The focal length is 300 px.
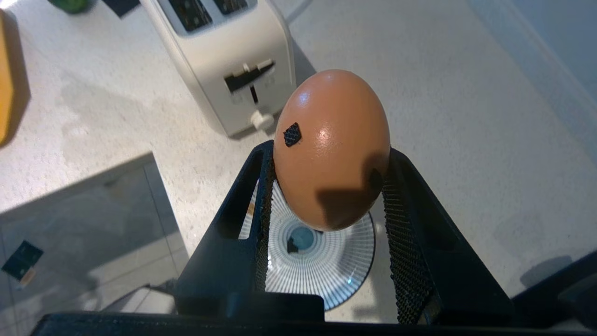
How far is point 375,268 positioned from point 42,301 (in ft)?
4.300

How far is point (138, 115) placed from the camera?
445 millimetres

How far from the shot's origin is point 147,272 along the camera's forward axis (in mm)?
1147

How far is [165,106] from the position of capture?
1.495 ft

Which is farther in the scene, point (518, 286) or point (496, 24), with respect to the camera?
point (496, 24)

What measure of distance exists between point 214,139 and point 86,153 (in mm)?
178

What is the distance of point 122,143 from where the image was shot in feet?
1.412

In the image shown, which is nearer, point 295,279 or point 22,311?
point 295,279

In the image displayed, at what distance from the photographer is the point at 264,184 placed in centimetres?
10.2

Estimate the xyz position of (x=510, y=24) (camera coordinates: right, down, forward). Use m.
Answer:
(0.328, -0.224, 0.454)

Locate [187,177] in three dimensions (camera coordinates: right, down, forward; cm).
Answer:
(-15.9, 1.2, 42.9)

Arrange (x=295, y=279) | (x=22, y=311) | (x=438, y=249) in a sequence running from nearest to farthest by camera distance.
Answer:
1. (x=438, y=249)
2. (x=295, y=279)
3. (x=22, y=311)

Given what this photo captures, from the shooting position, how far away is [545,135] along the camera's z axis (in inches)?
17.06

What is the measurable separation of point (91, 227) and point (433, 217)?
1412 millimetres

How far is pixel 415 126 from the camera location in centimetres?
43.9

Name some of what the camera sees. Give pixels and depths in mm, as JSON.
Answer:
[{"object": "striped plate", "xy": [327, 276], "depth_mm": 374}, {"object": "pinkish-tan egg", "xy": [331, 149], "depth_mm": 91}]

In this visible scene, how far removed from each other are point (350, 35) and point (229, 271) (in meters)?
0.488

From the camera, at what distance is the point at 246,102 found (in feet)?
1.215
